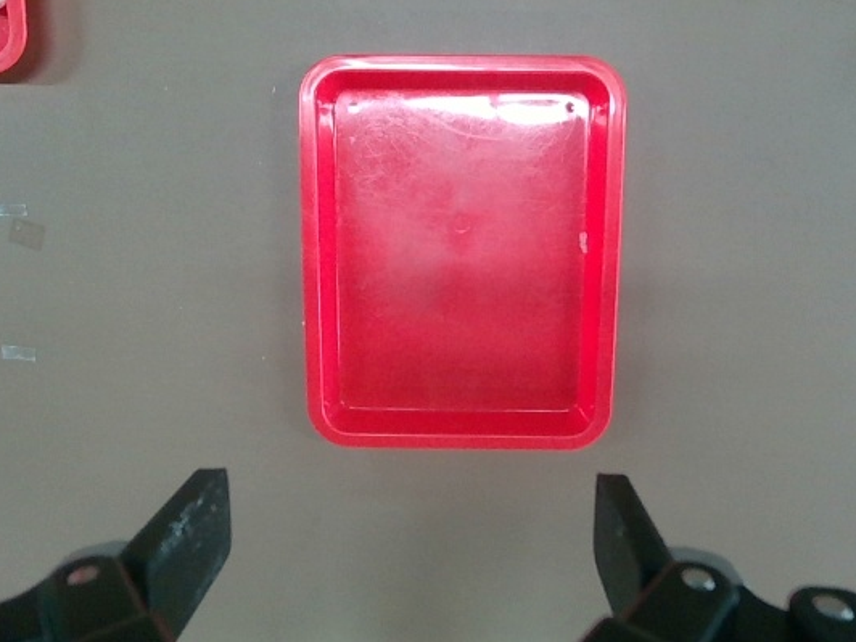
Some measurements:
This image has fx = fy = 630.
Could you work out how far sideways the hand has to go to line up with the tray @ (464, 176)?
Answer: 18 millimeters right
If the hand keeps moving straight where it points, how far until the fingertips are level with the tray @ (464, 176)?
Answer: 389 millimeters
